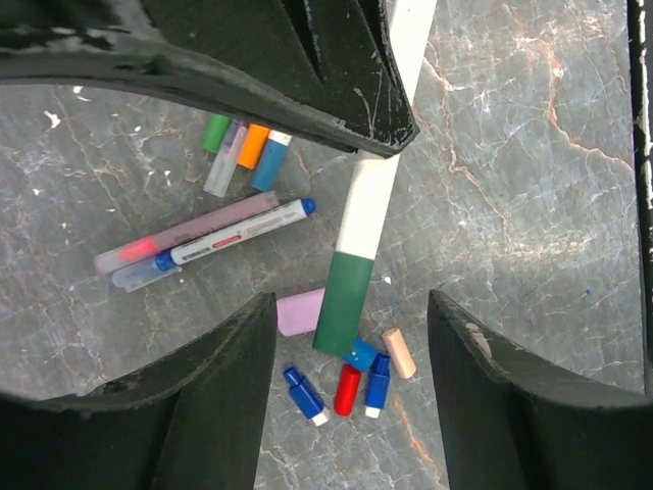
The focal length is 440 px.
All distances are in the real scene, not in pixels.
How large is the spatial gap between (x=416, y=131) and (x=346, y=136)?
0.102 feet

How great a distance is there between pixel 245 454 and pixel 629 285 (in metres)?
0.267

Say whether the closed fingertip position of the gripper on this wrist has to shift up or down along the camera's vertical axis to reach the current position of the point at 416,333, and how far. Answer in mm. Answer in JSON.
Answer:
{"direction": "down", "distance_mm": 38}

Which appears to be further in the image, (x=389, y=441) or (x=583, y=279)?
(x=389, y=441)

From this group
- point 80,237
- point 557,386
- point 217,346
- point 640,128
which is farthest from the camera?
point 80,237

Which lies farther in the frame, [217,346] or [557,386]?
[217,346]

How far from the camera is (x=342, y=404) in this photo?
11.12 inches

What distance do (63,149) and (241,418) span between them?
249mm

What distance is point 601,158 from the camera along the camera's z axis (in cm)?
25.8

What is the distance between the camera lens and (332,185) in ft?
0.893

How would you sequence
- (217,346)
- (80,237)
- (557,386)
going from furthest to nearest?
1. (80,237)
2. (217,346)
3. (557,386)

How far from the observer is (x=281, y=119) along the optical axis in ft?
0.339

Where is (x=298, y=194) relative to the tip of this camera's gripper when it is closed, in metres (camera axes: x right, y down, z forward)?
(-0.025, -0.050, 0.126)

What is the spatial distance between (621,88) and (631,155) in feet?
0.134

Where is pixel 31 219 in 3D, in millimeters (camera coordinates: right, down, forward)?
(-186, -16, 289)

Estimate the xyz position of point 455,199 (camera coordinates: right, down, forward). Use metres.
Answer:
(0.080, -0.028, 0.268)

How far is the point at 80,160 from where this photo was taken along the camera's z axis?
28.2 centimetres

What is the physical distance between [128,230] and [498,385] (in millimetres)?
264

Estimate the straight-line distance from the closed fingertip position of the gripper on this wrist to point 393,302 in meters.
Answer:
0.137

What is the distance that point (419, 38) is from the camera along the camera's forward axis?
0.127 metres

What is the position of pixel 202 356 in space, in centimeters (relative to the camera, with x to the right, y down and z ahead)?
(-2.5, 2.3, 9.3)

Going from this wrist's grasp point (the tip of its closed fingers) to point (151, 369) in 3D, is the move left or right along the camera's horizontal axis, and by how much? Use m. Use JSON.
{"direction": "left", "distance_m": 0.043}

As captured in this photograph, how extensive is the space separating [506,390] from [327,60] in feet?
0.258

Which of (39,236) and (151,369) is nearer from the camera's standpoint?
(151,369)

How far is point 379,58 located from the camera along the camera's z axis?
0.116 meters

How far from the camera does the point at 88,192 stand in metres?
0.284

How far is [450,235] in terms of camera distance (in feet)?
0.890
